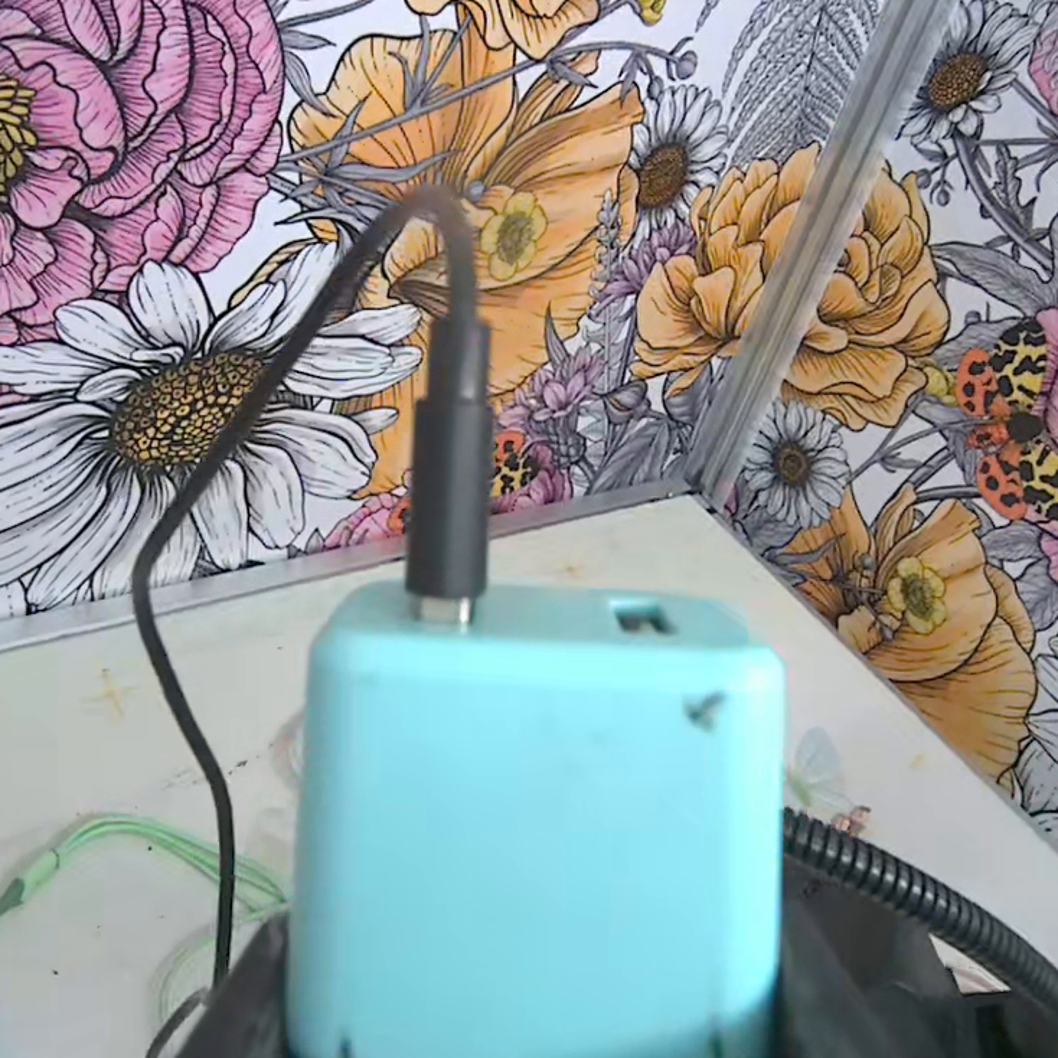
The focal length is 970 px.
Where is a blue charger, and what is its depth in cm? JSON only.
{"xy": [531, 939], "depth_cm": 7.8}
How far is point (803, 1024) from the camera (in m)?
0.078
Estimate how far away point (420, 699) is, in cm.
7.9
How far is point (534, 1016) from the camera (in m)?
0.079
